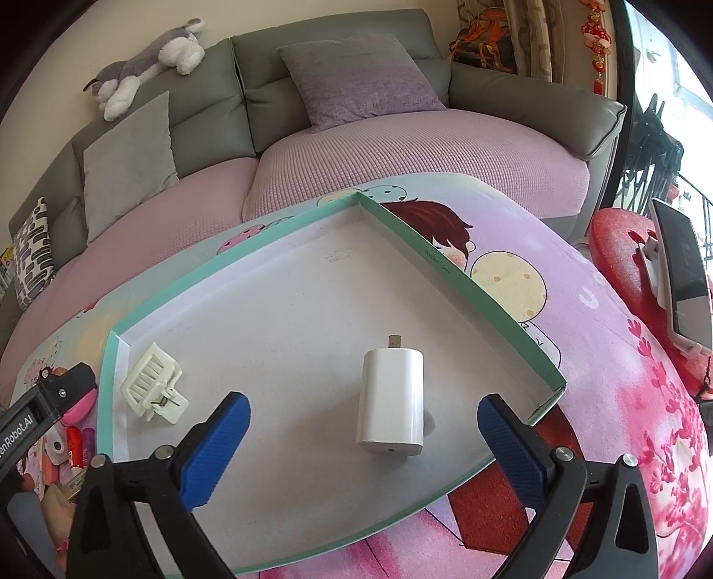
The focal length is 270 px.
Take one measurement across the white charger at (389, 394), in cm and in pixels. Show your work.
True span ≈ 2.5 cm
Edges: (362, 392), (422, 397)
Apparent span = √((422 - 362)² + (397 - 392)²) = 60 px
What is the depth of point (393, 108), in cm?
59.9
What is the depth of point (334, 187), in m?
0.374
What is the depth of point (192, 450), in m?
0.067
